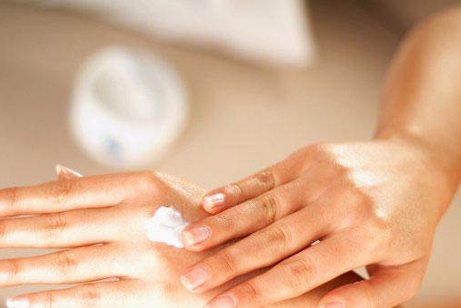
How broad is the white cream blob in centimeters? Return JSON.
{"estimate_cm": 1.7}
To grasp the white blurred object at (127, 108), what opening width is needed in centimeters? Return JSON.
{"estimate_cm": 7.4}
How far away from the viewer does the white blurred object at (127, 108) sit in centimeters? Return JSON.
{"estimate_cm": 54.1}
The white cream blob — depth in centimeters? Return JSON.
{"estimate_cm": 37.9}
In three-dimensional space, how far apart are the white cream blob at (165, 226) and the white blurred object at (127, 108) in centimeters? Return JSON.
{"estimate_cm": 17.9}
